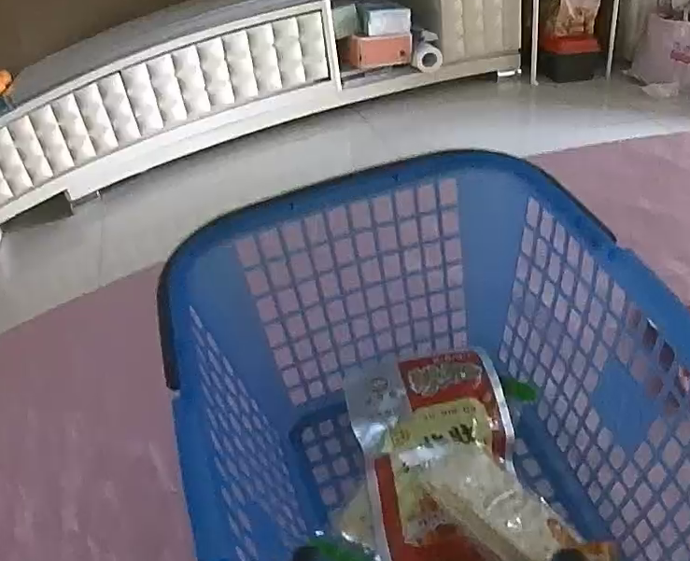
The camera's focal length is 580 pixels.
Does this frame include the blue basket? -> Yes
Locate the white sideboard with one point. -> (201, 91)
